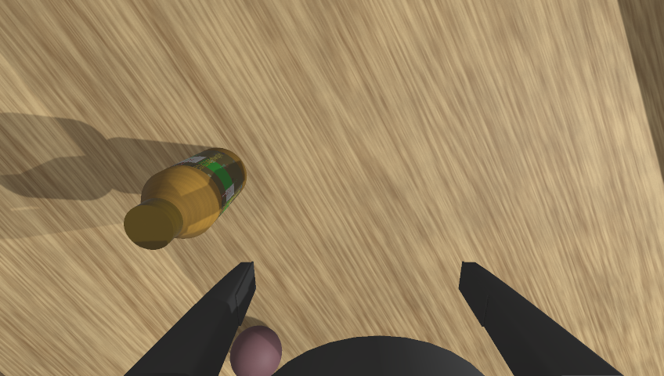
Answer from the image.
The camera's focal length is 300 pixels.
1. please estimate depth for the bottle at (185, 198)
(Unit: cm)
20.5 cm.
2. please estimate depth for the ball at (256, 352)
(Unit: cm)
31.9 cm.
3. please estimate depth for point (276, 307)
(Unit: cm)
35.9 cm.
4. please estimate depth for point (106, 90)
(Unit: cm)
28.4 cm.
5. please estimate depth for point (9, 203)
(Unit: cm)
31.6 cm.
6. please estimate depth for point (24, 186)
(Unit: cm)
31.1 cm.
